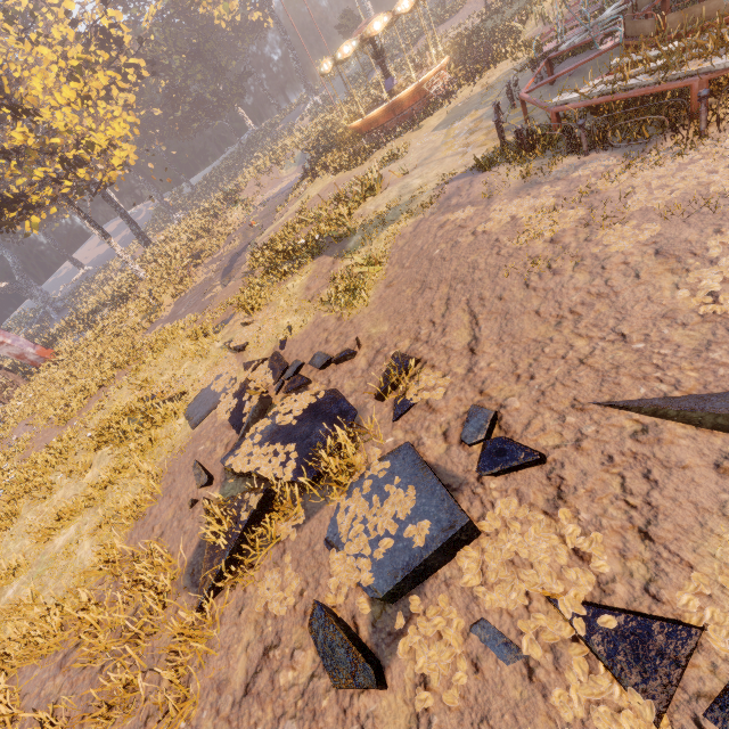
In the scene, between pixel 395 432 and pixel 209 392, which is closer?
pixel 395 432

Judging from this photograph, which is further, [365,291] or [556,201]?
[365,291]

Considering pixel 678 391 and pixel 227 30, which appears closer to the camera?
pixel 678 391

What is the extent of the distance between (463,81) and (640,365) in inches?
961

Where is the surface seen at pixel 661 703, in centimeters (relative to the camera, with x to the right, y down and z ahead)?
(205, 234, 252)

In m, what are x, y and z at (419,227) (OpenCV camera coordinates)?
(1.52, -3.78, 10.04)

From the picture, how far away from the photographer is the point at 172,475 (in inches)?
321

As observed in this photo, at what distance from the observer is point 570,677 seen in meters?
2.87

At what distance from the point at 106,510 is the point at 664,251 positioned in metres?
11.6

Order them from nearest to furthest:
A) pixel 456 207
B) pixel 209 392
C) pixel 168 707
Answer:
pixel 168 707 < pixel 456 207 < pixel 209 392

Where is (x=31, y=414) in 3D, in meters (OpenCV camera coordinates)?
(-18.30, 2.72, 20.02)

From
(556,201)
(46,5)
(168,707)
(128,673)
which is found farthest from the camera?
(46,5)

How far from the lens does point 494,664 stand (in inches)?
125

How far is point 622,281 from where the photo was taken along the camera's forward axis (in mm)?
5152

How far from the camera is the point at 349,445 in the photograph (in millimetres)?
5578

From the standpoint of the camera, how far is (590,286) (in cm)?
539

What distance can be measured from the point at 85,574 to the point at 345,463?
17.7ft

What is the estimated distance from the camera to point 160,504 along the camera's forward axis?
7.63 metres

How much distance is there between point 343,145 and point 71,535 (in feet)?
87.8

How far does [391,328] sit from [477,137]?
10.2 m

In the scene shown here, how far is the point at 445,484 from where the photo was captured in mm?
4586

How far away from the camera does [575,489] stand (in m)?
3.79

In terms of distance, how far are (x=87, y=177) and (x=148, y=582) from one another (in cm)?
3218
